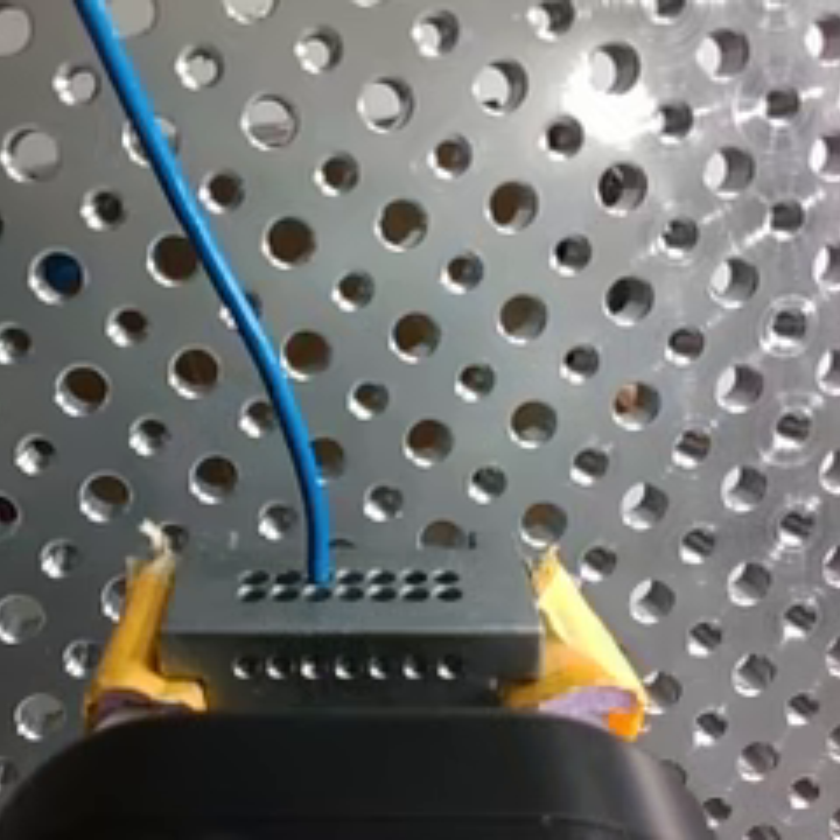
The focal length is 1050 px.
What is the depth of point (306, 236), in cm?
18.8
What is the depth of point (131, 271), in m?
0.18
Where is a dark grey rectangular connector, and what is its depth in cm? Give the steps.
Location: (404, 638)
Edge pixels: (162, 631), (540, 631)
Size in the image = 540 − 162 = 378 px
Real size ≈ 4.3 cm
Depth = focal length × real size / size in the image = 1050 × 4.3 / 378 = 11.9 cm
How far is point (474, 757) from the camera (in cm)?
8.5
